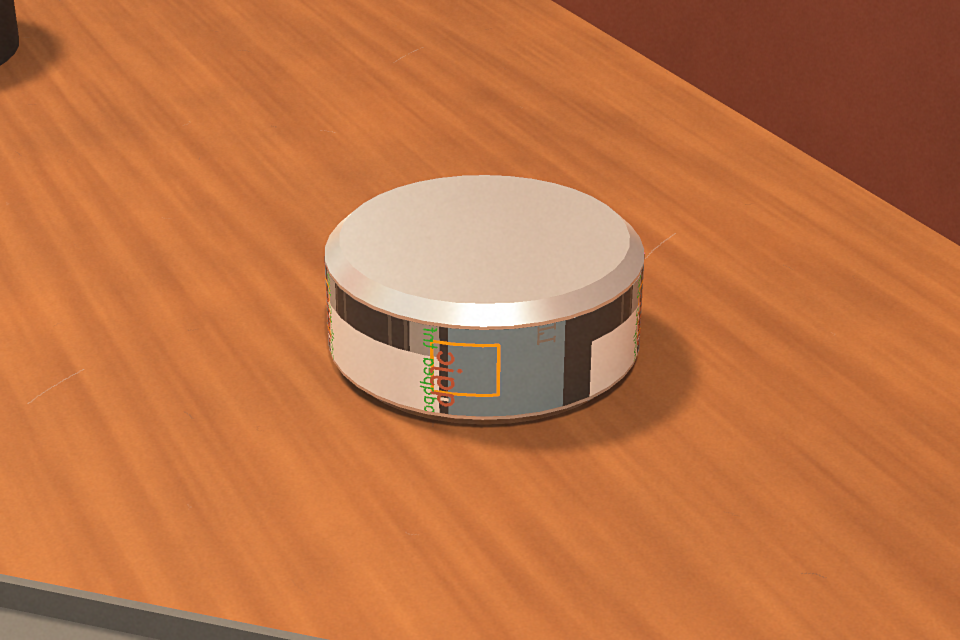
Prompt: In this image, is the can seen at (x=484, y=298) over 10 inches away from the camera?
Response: Yes.

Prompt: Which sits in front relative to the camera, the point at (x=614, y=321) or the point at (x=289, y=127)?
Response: The point at (x=614, y=321).

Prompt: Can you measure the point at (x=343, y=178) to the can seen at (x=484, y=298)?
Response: 6.3 inches.

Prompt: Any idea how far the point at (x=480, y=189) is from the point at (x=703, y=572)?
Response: 5.6 inches.

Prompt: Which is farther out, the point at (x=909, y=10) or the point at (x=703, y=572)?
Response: The point at (x=909, y=10).

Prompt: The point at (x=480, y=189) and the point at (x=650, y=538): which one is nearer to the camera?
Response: The point at (x=650, y=538).

